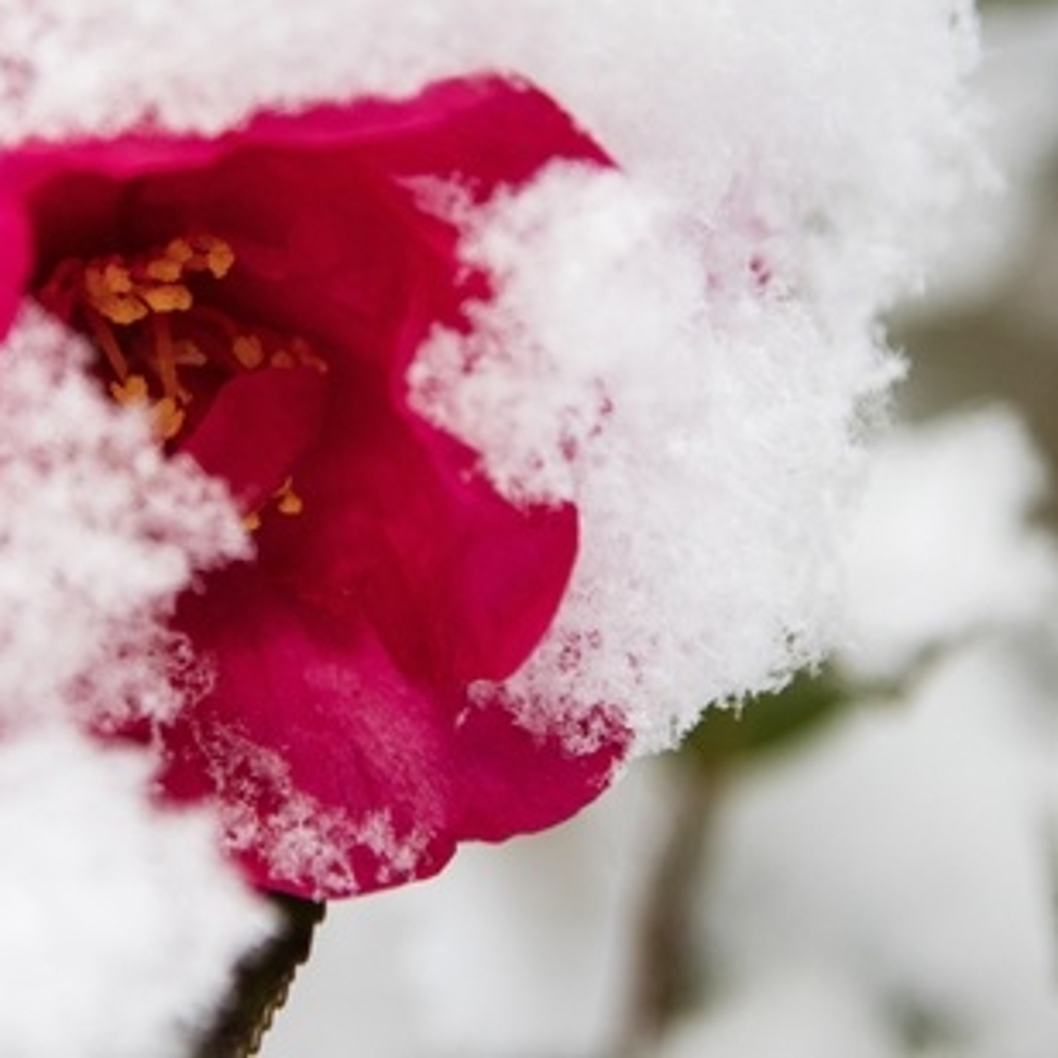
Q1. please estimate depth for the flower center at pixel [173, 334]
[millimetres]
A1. 228 mm

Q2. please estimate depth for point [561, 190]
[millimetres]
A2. 199 mm

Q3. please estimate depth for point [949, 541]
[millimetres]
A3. 334 mm

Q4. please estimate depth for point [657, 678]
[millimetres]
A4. 207 mm

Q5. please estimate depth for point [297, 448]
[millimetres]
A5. 219 mm

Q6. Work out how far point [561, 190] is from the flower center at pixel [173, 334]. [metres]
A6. 0.037 m

